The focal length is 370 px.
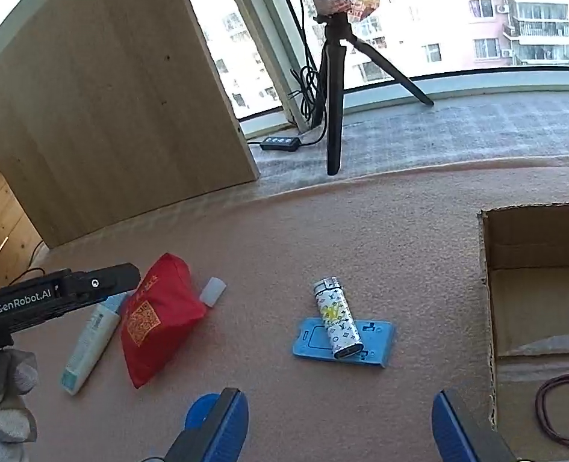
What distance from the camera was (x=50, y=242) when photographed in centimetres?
71.2

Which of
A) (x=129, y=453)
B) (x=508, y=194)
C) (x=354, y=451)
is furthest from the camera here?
(x=508, y=194)

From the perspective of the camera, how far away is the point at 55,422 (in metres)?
0.356

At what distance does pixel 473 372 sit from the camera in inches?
8.62

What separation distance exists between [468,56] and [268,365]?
0.514 metres

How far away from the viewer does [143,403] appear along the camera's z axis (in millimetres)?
320

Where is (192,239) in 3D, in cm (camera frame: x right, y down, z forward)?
(-11.9, 0.8, 47.5)

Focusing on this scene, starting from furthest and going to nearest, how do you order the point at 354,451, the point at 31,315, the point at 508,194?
the point at 508,194
the point at 354,451
the point at 31,315

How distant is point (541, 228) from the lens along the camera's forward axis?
8.92 inches

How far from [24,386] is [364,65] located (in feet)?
1.879

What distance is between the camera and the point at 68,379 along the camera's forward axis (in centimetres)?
36.5

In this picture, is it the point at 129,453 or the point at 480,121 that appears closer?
the point at 129,453

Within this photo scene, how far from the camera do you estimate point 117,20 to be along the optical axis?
0.413 meters

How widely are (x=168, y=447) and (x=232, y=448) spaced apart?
237mm

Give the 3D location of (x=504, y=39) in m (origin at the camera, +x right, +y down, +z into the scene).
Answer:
(0.310, -0.310, 0.437)

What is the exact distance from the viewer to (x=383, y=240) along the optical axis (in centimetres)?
34.1

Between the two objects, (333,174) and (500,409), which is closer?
(500,409)

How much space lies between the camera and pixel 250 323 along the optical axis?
334 mm

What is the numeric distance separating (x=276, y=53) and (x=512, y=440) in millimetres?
513

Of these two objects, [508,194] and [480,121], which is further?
[480,121]

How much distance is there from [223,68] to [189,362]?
0.436 m

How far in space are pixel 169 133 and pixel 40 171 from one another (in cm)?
32.1

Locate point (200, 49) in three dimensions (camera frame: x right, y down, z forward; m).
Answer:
(-0.110, -0.230, 0.420)
